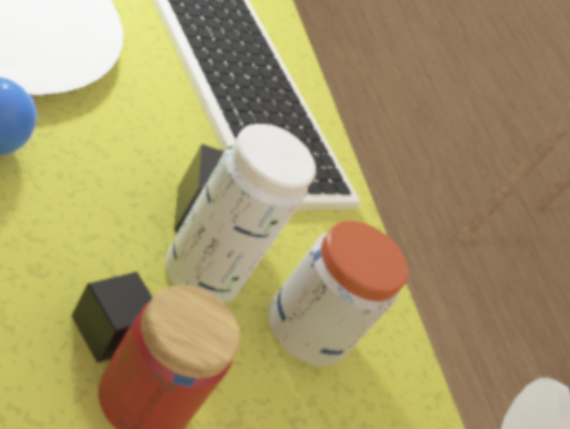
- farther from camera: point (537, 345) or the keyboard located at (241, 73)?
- point (537, 345)
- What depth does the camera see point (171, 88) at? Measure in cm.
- 92.7 cm
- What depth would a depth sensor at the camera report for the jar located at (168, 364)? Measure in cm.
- 57.1 cm
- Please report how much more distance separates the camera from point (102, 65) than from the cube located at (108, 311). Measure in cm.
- 22.6 cm
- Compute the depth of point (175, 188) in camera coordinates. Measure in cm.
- 82.9 cm
